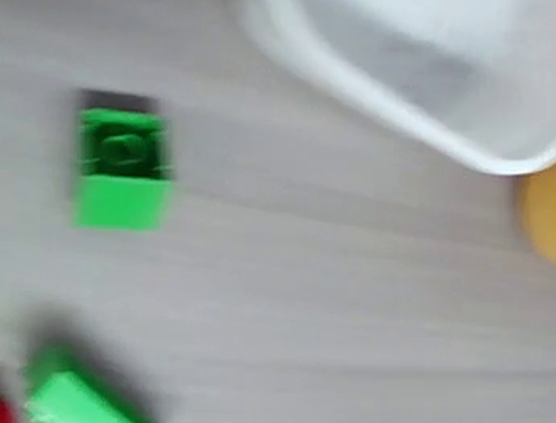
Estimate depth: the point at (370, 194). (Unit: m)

0.300 m

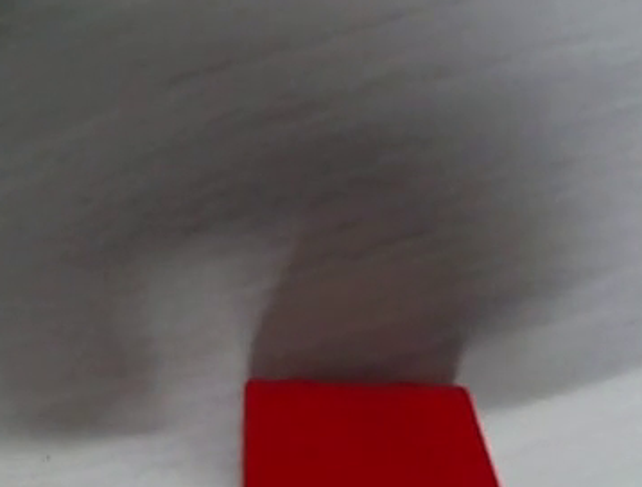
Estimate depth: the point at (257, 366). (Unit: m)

0.103 m

